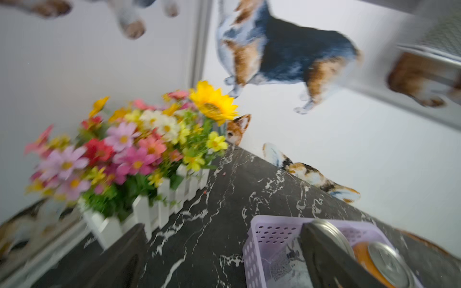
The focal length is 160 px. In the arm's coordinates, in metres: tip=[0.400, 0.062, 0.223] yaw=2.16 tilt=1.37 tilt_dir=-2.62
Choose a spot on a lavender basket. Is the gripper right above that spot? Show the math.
Lavender basket: at (272, 231)
Going straight down, the gripper lands: below the picture
Error right in the picture: about 0.134 m
Error up in the picture: about 0.079 m
Picture right, in the arm's axes = (cos(yaw), sin(yaw)) = (cos(2.16), sin(2.16)) = (-0.556, 0.831)
Picture up, in the arm's axes = (-sin(yaw), cos(yaw)) = (-0.831, -0.556)
Move = error right * picture right + error up * picture up = 0.134 * (-0.556, 0.831) + 0.079 * (-0.831, -0.556) = (-0.140, 0.067) m
New position = tip + move = (0.400, 0.062) + (-0.140, 0.067) = (0.260, 0.129) m
Distance to move = sqrt((-0.140)^2 + 0.067^2) = 0.155 m
Lined up (within 0.02 m)? 0.155 >= 0.02, so no
